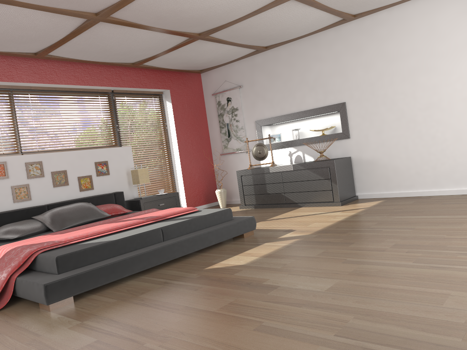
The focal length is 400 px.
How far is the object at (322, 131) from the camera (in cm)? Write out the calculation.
Edge pixels: (309, 130), (335, 126)
Actual size ≈ 38.9 cm
Size in pixels = √((335 − 309)² + (130 − 126)²) = 26 px
Distance from the camera = focal length × actual size ÷ size in pixels = 400 × 38.9 ÷ 26 = 598.5 cm
